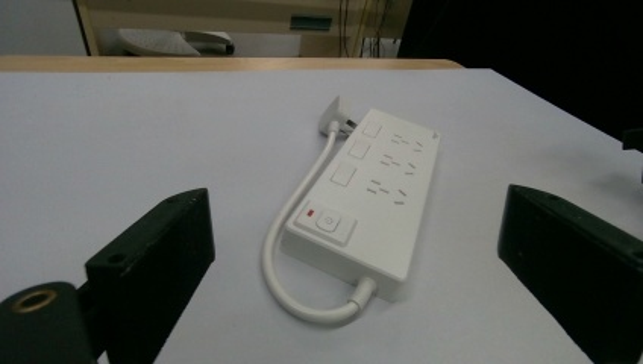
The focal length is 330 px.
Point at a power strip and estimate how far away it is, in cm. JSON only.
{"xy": [354, 223], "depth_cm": 23.1}
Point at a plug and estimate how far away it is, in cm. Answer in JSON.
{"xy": [338, 111], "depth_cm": 33.7}
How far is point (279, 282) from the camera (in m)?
0.205
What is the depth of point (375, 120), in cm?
35.5
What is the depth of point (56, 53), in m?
1.176
